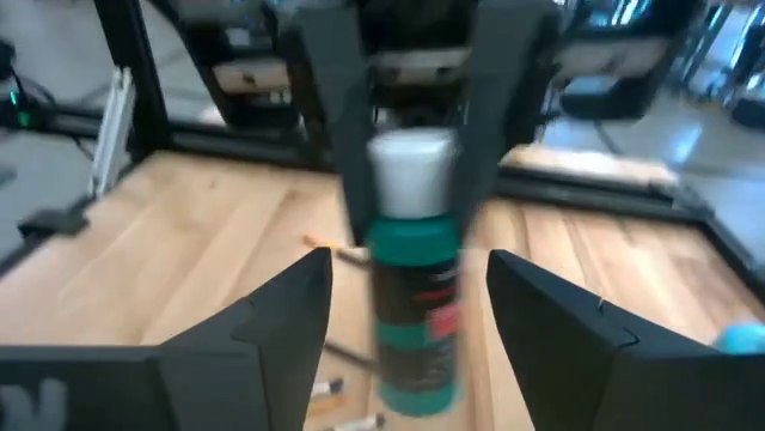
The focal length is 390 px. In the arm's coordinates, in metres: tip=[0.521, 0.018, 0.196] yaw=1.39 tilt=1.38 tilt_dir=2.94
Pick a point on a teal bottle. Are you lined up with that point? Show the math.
Teal bottle: at (412, 287)
Spot straight below the gripper: (416, 283)
Offset right in the picture ≈ -0.002 m
Offset up in the picture ≈ -0.001 m
Picture right, in the arm's axes = (cos(yaw), sin(yaw)) = (cos(1.39), sin(1.39)) = (0.180, 0.984)
Picture up, in the arm's axes = (-sin(yaw), cos(yaw)) = (-0.984, 0.180)
Move = offset right × picture right + offset up × picture up = -0.002 × (0.180, 0.984) + (-0.001) × (-0.984, 0.180) = (0.001, -0.002) m
Goal = tip + move = (0.521, 0.018) + (0.001, -0.002) = (0.522, 0.016) m
Distance to move = √(0.001² + (-0.002)²) = 0.002 m
Lined up (within 0.02 m)? 0.002 < 0.02, so yes
